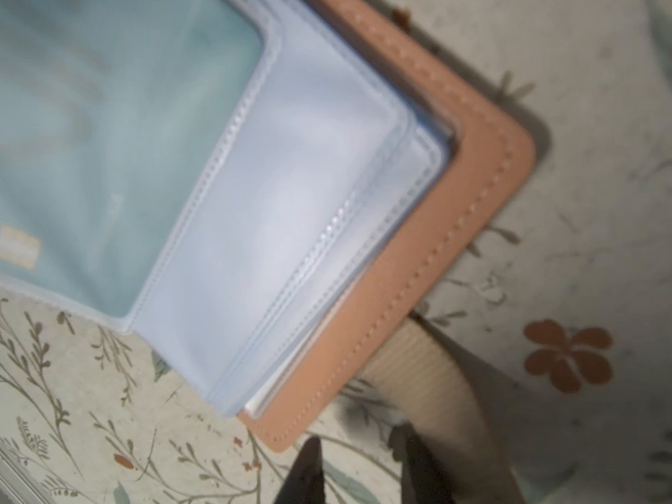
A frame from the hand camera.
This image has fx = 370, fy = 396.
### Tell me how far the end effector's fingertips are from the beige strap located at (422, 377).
Around 30 millimetres

